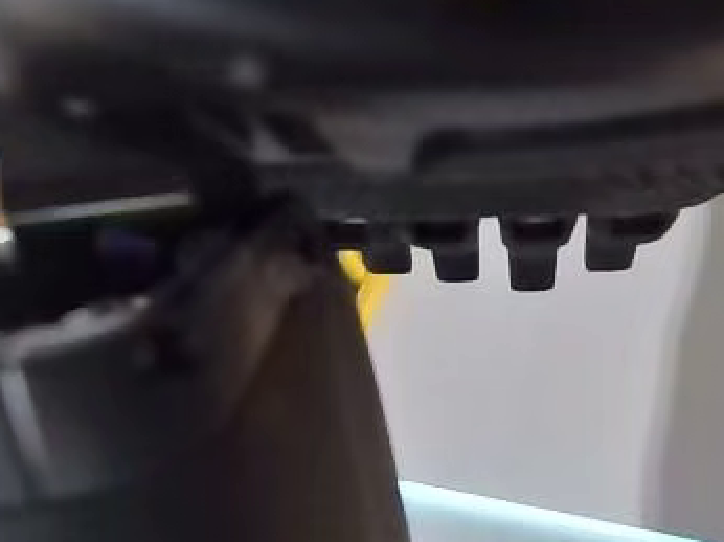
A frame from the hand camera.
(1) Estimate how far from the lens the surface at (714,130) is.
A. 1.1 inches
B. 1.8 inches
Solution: B
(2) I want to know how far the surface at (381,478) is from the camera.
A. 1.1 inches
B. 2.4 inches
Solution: B
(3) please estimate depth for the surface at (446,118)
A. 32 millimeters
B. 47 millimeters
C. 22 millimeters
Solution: B
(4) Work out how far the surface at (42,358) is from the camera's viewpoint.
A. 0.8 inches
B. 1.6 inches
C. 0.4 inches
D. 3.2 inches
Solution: B
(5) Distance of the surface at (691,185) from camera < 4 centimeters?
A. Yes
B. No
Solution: B
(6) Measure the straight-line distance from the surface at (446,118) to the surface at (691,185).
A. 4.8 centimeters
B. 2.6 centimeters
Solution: B
